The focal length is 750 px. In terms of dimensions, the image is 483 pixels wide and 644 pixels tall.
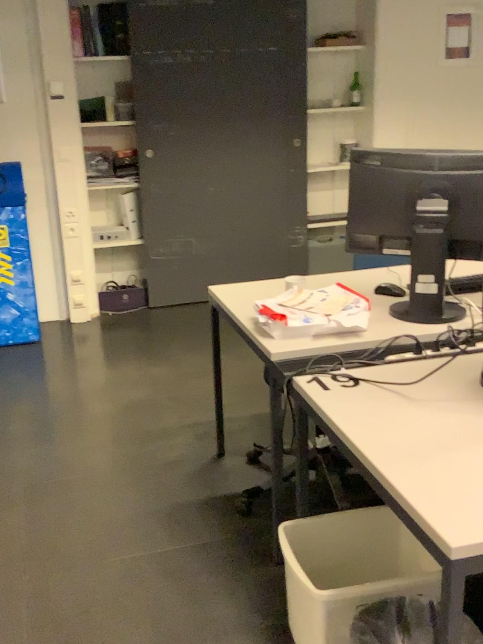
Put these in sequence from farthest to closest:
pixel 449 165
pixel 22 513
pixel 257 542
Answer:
pixel 22 513
pixel 257 542
pixel 449 165

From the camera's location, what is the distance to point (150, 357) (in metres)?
4.30

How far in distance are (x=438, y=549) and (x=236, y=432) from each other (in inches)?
83.9

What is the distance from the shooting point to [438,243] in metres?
2.39

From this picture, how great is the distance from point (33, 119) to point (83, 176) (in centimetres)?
46

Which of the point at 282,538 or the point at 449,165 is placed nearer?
the point at 282,538

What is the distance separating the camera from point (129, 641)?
212 centimetres

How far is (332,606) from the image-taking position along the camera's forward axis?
5.91ft

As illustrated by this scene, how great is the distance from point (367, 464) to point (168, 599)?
39.7 inches

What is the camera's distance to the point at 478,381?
1.95 m

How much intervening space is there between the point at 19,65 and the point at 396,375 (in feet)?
11.3

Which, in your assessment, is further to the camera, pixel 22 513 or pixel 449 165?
pixel 22 513

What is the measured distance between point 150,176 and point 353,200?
2603mm

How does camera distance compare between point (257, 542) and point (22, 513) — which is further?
point (22, 513)

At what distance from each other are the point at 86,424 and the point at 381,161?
1.83 meters

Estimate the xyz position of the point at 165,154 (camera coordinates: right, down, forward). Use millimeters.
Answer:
(-500, -1096, 4895)

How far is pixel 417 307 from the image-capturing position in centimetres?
249

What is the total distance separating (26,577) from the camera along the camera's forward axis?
7.89 feet

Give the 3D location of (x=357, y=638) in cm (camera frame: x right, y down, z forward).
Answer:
(27, 74, 180)

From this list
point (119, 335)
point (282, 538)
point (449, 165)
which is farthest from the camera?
point (119, 335)

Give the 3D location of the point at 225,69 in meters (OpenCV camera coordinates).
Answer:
(-0.10, -1.64, 4.86)

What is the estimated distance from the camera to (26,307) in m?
4.43

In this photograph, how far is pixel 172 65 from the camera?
15.6ft
